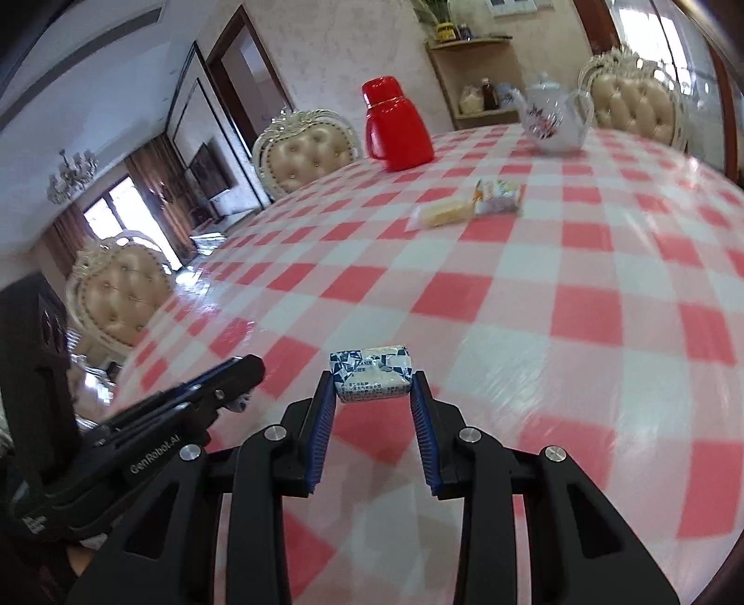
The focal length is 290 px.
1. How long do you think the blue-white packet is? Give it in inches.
About 1.3 inches
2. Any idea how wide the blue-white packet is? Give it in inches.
About 0.9 inches
